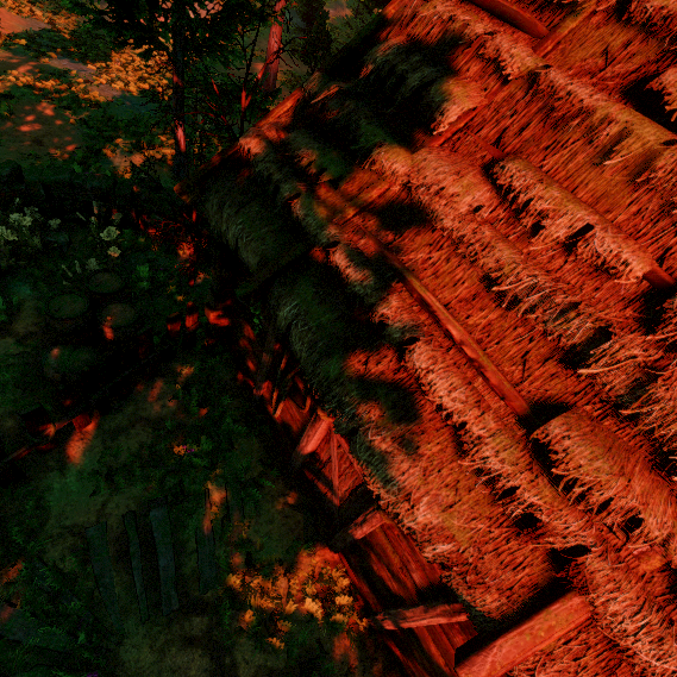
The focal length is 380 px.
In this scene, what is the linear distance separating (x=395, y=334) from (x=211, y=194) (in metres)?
3.50

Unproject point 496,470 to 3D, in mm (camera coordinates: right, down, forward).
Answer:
(1287, 1076, 3075)

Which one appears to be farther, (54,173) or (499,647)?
(54,173)

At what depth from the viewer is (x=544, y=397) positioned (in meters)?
3.26

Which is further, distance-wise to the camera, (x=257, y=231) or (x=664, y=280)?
(x=257, y=231)

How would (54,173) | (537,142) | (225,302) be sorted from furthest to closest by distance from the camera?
(54,173)
(225,302)
(537,142)

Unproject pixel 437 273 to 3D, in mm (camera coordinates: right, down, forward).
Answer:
(1012, -666, 3901)

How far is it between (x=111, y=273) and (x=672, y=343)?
8032 millimetres

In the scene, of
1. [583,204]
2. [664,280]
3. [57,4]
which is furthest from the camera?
[57,4]

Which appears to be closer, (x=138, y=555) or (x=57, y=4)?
(x=138, y=555)

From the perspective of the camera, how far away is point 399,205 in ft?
13.9

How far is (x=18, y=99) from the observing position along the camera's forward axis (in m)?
11.4

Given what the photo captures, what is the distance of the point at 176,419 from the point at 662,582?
6619 millimetres

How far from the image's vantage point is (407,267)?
3.99 metres

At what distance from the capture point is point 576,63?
392 cm

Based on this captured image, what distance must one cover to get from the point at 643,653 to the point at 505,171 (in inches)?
155

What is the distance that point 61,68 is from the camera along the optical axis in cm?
1366

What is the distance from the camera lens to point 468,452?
10.7 feet

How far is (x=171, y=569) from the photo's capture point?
5.36 metres

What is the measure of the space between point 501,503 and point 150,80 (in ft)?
62.8

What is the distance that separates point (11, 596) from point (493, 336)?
6579 millimetres

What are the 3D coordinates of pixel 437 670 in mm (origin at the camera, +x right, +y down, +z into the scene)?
(1199, 4026, 4551)

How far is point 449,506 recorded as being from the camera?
3.26 metres
